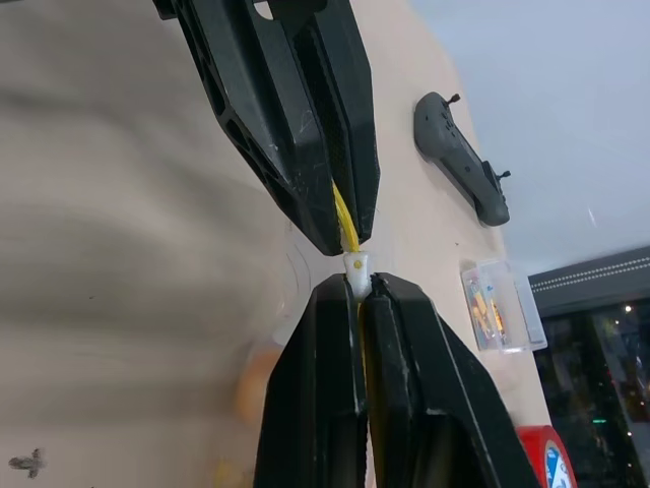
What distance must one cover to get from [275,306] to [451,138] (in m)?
0.321

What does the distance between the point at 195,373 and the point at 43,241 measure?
0.074m

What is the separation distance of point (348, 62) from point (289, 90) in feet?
0.066

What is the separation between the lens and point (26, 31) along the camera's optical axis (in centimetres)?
15.0

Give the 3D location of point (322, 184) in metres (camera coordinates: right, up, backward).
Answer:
(0.000, 0.013, -0.089)

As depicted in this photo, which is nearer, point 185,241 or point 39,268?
point 39,268

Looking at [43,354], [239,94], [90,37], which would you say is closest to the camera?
[239,94]

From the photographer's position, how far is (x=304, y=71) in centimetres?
9.5

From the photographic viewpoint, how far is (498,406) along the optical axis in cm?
6.0

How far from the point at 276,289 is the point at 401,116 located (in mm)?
308

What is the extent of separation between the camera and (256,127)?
0.082 meters

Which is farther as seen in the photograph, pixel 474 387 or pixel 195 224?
pixel 195 224

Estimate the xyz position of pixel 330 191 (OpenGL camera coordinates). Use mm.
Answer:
(2, 12, -90)

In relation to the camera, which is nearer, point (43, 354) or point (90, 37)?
point (43, 354)

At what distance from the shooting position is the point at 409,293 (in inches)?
3.11

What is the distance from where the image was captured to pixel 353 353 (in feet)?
0.214

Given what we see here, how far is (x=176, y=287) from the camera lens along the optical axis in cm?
16.6

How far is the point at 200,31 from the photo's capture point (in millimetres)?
80

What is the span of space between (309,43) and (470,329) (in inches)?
14.93

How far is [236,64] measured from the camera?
0.081m

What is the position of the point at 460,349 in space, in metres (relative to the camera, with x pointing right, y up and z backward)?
(0.024, -0.018, -0.068)

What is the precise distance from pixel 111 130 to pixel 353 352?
150 mm

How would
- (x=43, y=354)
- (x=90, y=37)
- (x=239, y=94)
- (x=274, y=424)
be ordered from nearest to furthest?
(x=274, y=424) < (x=239, y=94) < (x=43, y=354) < (x=90, y=37)
